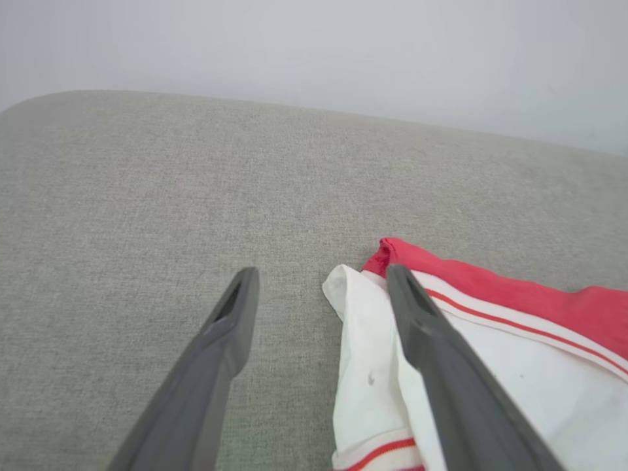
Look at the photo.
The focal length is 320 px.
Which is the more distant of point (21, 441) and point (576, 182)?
Point (576, 182)
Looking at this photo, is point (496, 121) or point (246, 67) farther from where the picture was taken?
Point (496, 121)
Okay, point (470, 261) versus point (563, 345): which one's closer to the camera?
Point (563, 345)
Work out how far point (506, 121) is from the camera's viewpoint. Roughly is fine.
Approximately 59 centimeters
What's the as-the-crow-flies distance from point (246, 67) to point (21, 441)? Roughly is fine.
Approximately 49 centimeters
